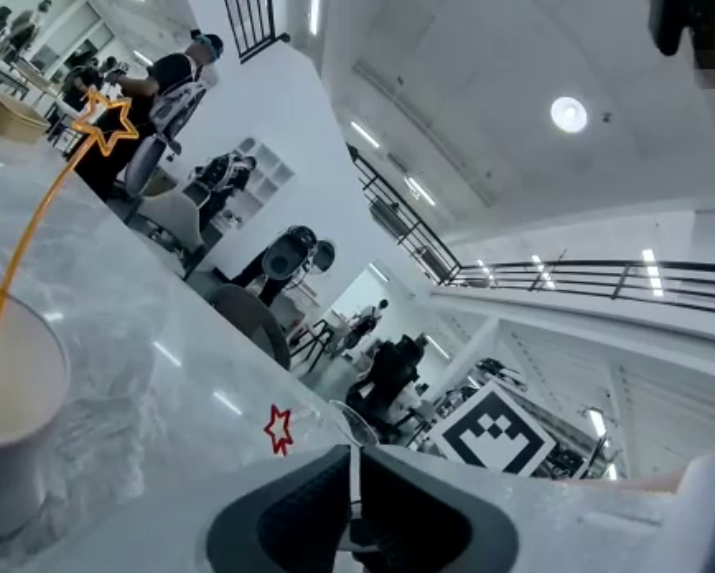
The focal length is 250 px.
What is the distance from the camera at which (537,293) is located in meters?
3.115

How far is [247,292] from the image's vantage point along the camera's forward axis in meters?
1.125

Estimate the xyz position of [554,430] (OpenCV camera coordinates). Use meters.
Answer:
(2.038, 1.400, 1.881)

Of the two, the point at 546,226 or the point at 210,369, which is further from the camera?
the point at 546,226

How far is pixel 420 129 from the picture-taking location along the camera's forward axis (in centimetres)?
645.8

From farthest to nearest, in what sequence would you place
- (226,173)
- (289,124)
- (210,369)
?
(289,124)
(226,173)
(210,369)

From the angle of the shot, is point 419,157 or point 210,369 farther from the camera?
point 419,157

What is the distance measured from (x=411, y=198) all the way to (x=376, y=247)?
514.6 cm

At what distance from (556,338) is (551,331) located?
186 millimetres

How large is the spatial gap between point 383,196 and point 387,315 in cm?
292.2

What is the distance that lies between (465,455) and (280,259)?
2286mm

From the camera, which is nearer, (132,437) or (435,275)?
(132,437)

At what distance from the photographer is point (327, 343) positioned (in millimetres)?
3288

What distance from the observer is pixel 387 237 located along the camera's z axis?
5.711 m

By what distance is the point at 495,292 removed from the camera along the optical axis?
3941 millimetres

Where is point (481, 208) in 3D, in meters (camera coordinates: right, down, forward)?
(3.753, -2.459, 7.129)

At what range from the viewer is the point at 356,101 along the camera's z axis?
7196 millimetres

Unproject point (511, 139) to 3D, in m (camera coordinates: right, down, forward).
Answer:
(3.409, -3.414, 4.805)

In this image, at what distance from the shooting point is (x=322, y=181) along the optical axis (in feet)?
12.155

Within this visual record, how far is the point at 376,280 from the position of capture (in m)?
5.857

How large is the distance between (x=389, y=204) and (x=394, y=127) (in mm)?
3143

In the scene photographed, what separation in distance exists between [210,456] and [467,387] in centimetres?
348.2

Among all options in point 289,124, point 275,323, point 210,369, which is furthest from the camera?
point 289,124
